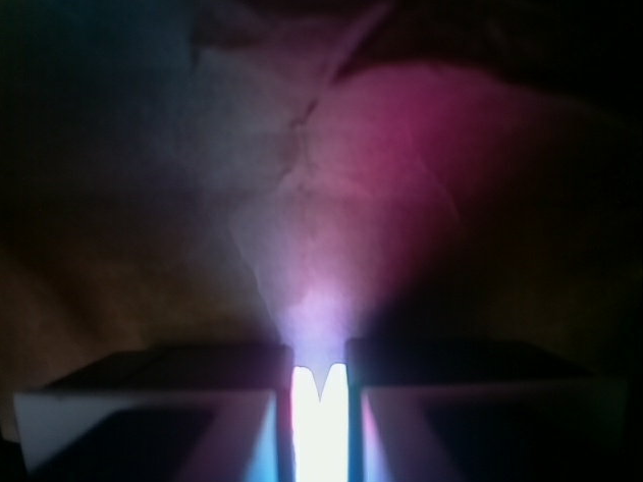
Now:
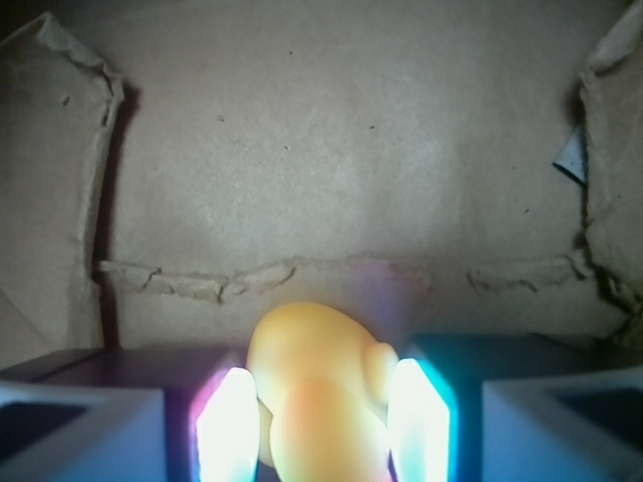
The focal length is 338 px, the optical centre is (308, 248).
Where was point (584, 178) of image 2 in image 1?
out of view
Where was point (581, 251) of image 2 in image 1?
out of view
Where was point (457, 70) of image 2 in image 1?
out of view
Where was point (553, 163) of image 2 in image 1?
out of view
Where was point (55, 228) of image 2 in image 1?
out of view
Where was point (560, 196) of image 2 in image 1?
out of view
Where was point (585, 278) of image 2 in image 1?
out of view
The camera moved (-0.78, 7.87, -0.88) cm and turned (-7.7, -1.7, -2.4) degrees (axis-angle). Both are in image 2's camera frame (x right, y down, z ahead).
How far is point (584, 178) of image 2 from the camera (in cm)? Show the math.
In image 1: out of view, so can't triangulate
Estimated depth ~ 6.2 cm
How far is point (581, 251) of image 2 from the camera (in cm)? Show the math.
In image 1: out of view, so can't triangulate
Estimated depth ~ 6.3 cm
